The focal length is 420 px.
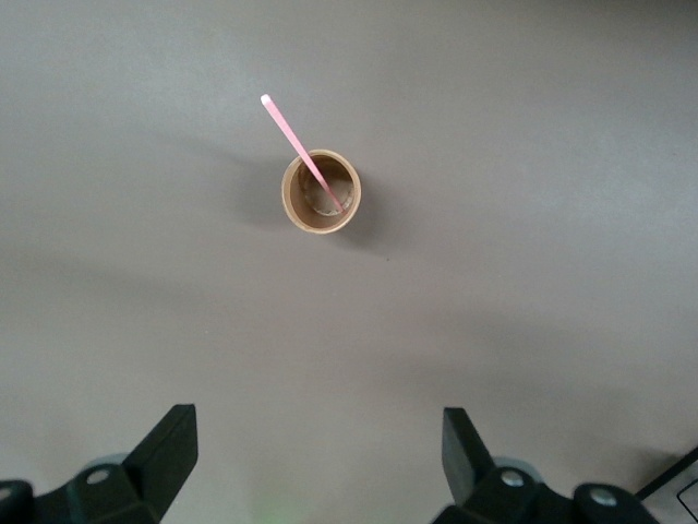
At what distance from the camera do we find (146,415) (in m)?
0.62

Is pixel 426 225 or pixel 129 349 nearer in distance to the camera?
pixel 426 225

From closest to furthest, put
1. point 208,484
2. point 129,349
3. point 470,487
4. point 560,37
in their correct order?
point 470,487 → point 560,37 → point 129,349 → point 208,484

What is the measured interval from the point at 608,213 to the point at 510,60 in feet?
0.76

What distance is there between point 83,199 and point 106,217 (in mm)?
38

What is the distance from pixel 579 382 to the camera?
58.8 centimetres

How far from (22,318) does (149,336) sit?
184 millimetres

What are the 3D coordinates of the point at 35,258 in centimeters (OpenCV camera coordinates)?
(-43.5, -0.8, 57.5)

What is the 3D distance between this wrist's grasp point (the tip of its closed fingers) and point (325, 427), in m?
0.48

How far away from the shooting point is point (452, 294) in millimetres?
568

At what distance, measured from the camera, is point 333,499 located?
63.8cm

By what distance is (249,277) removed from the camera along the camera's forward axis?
22.53 inches

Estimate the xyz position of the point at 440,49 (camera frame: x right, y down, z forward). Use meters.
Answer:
(0.107, -0.259, 0.508)

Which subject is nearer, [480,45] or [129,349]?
[480,45]

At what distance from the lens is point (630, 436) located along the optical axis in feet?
1.98

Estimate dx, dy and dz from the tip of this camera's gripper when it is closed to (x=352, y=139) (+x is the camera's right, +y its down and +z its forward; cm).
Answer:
(1.2, -21.7, 36.8)

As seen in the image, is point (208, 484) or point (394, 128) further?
point (208, 484)

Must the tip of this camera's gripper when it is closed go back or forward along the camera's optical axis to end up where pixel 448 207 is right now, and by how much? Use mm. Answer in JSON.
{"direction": "forward", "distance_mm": 382}

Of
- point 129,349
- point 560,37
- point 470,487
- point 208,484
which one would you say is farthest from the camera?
point 208,484

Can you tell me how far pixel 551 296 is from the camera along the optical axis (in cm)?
56.4

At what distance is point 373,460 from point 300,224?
15.49 inches

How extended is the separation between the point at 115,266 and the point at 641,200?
70.3 cm

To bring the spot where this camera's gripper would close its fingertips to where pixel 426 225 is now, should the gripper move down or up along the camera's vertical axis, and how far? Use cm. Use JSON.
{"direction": "up", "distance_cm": 11.0}

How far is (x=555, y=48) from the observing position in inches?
19.82

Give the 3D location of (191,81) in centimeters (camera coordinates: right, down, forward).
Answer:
(-20.0, -22.8, 52.4)

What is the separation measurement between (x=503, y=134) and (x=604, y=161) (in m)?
0.13

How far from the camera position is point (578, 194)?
0.54m
